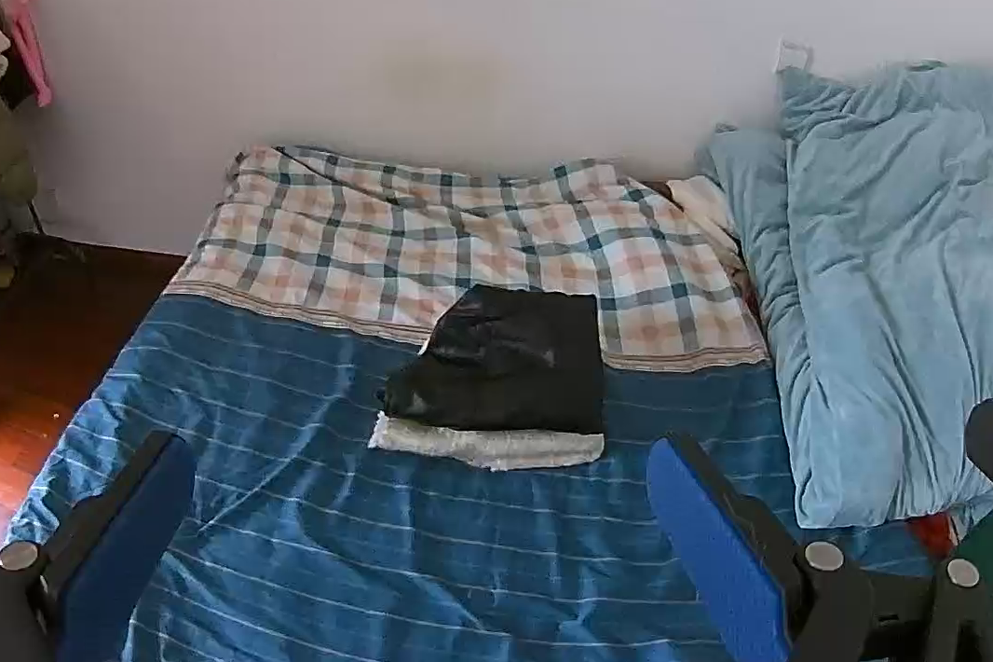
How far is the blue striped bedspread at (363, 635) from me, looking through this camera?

approx. 21.6 in

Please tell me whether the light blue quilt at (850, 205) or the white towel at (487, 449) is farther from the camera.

the light blue quilt

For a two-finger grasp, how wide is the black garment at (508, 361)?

approx. 10.4 in

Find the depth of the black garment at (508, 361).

approx. 31.0 in

